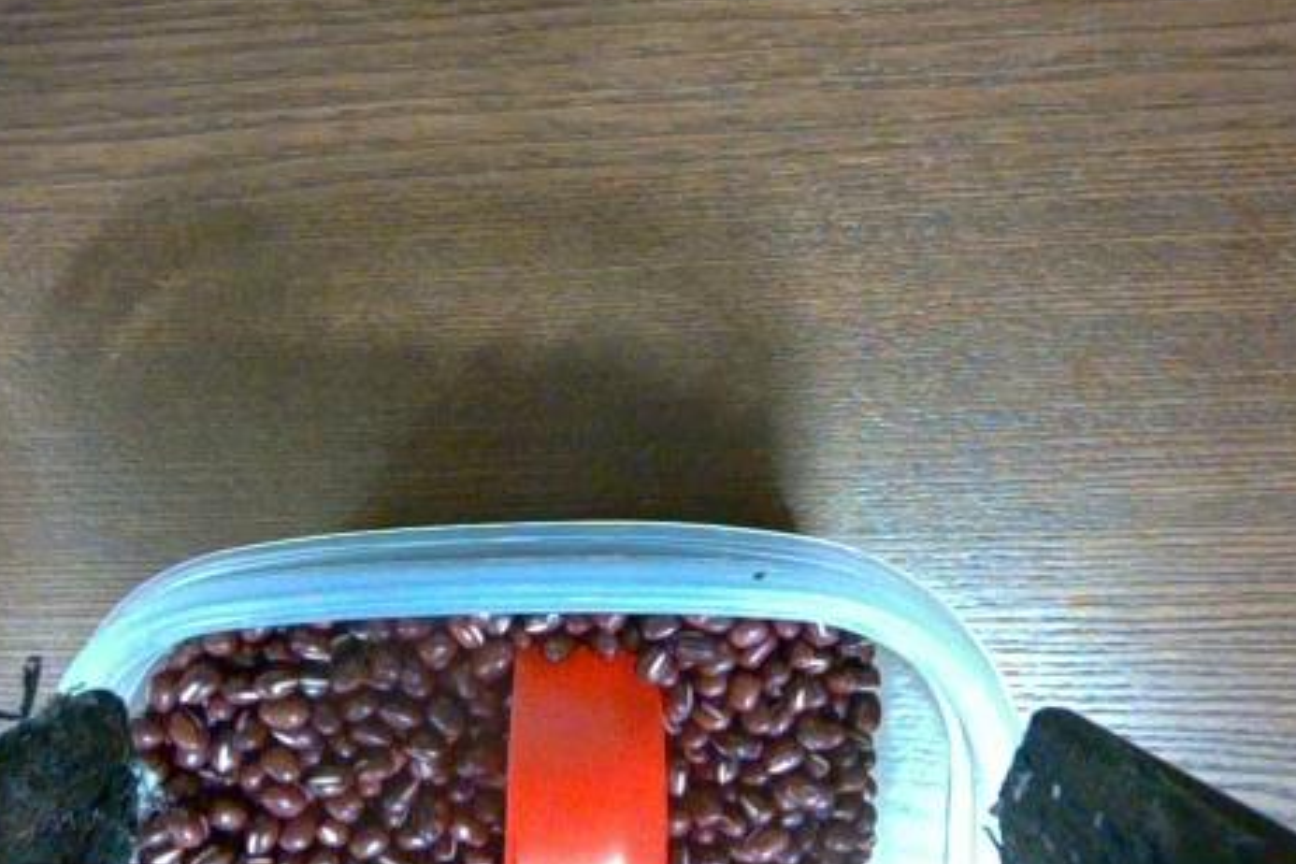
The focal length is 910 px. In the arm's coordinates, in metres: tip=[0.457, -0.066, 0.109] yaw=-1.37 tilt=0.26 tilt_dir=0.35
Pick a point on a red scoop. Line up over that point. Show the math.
Red scoop: at (587, 727)
Spot straight below the gripper: (595, 592)
Offset right in the image ≈ -0.002 m
Offset up in the image ≈ -0.033 m
Image right, in the arm's axes = (cos(yaw), sin(yaw)) = (cos(-1.37), sin(-1.37)) = (0.199, -0.980)
Image up, in the arm's axes = (-sin(yaw), cos(yaw)) = (0.980, 0.199)
Move = offset right × image right + offset up × image up = -0.002 × (0.199, -0.980) + (-0.033) × (0.980, 0.199) = (-0.033, -0.005) m
Goal = tip + move = (0.457, -0.066) + (-0.033, -0.005) = (0.424, -0.071) m
Distance to move = √((-0.033)² + (-0.005)²) = 0.033 m
Lined up already (within 0.02 m)? 0.033 ≥ 0.02, so no
